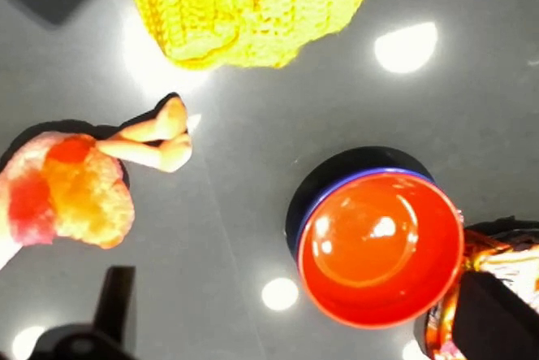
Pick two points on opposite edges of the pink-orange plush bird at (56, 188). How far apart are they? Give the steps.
Real size ≈ 8.2 cm
Edges: (41, 134), (70, 237)
Size in pixels = √((70 - 41)² + (237 - 134)²) = 107 px
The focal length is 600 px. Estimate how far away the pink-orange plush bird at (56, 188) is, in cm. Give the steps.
Distance = focal length · real size / size in pixels = 600 · 8.2 / 107 = 46.0 cm
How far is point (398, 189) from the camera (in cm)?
49.9
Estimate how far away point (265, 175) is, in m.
0.52
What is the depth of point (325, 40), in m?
0.47
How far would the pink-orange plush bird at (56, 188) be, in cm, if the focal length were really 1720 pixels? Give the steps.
Distance = focal length · real size / size in pixels = 1720 · 8.2 / 107 = 131.8 cm
